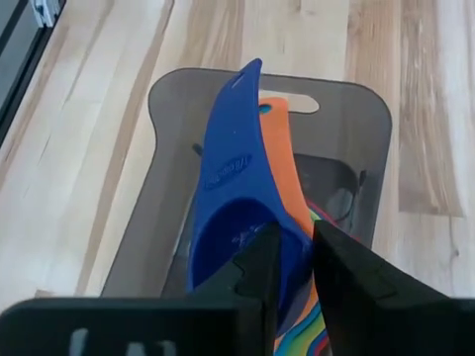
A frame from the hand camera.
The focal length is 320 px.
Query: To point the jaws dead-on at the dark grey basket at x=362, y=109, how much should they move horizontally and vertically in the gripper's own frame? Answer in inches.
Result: right 2.5 inches, up 0.8 inches
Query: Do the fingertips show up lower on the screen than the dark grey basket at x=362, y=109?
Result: yes
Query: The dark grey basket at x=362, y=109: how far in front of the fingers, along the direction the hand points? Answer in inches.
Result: 6.2 inches
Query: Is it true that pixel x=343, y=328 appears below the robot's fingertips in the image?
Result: yes
